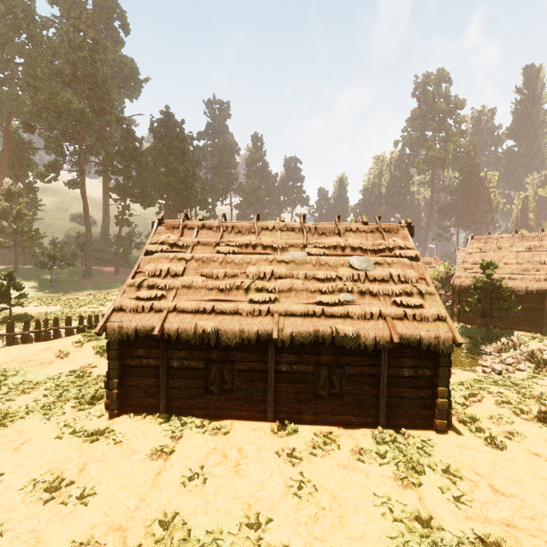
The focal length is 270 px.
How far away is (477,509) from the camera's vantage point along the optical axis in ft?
21.0

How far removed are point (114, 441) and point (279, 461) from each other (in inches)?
204

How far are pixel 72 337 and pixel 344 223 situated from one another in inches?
654

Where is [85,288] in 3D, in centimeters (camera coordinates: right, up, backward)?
(-2480, -198, -3616)

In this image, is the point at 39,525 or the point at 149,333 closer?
the point at 39,525

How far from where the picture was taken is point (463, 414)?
34.7 feet

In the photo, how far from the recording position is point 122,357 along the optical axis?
33.4 ft

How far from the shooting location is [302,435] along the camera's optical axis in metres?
9.13

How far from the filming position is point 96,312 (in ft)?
75.2

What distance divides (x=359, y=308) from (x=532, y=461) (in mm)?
6314

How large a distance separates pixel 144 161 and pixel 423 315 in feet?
159

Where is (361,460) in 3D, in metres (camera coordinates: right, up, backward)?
(2.57, -5.43, -7.95)

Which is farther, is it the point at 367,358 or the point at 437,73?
the point at 437,73

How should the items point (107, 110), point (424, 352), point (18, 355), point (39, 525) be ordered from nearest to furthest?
point (39, 525) < point (424, 352) < point (18, 355) < point (107, 110)

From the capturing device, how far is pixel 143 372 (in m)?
10.2

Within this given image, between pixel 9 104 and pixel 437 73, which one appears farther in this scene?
pixel 437 73

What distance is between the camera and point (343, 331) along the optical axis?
931 cm

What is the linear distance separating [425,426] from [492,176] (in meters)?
85.2

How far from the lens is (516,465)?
25.5ft

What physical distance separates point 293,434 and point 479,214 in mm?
85230

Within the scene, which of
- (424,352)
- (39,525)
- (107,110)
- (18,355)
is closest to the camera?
(39,525)

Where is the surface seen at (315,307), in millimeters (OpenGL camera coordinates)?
(1543, -1231, -9977)

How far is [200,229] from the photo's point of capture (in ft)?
44.1
